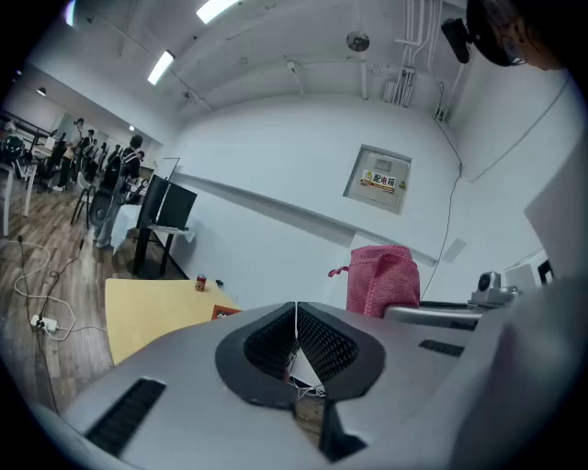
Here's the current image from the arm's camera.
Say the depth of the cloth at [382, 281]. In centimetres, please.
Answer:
11.2 cm
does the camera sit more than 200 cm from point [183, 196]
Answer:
no
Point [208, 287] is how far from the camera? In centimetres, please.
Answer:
72.4 cm
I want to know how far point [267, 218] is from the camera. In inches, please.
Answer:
55.9 in
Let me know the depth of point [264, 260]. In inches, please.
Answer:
52.6 in
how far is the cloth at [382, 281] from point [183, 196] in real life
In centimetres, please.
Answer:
191.8 cm
